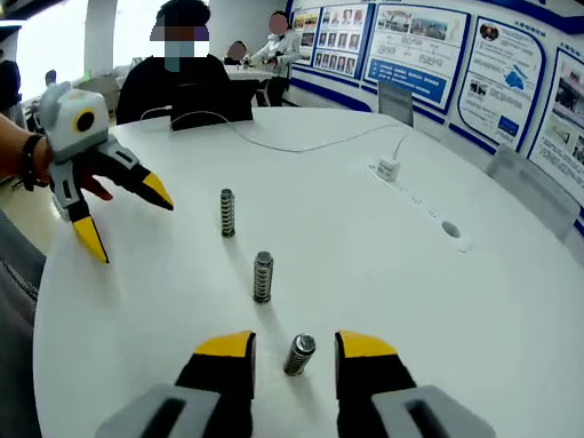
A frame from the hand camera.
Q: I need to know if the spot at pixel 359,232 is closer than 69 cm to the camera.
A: yes
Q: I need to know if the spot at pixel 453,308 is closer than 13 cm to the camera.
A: no
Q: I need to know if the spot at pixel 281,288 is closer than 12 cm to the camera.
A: no
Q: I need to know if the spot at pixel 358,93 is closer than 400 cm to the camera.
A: yes
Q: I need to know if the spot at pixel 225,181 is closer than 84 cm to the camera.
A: yes
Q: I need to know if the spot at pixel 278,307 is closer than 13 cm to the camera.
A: no
